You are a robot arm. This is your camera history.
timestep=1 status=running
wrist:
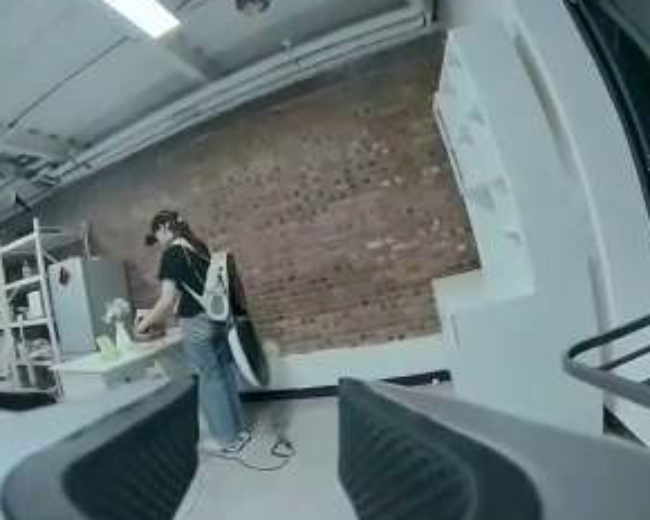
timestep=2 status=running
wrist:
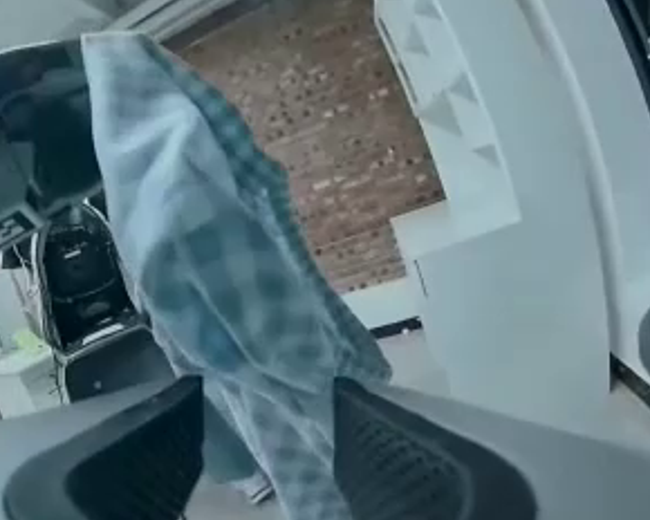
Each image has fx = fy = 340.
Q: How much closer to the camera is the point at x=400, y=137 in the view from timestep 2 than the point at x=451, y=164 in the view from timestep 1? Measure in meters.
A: 0.35 m
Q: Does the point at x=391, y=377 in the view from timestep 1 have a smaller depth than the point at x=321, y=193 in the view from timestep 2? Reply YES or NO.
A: NO
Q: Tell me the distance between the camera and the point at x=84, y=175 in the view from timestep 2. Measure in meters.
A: 0.19 m
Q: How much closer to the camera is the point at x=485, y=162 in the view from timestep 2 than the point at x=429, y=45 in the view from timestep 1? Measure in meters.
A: 1.10 m
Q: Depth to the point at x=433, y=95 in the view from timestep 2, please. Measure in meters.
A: 1.39 m
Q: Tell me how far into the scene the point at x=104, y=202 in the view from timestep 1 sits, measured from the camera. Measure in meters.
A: 3.06 m
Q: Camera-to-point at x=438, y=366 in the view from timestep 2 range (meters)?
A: 1.76 m
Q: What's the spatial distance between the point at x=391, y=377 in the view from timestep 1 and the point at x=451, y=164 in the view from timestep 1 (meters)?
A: 1.63 m
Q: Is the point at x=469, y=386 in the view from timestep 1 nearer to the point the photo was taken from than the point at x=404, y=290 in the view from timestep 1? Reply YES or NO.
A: YES
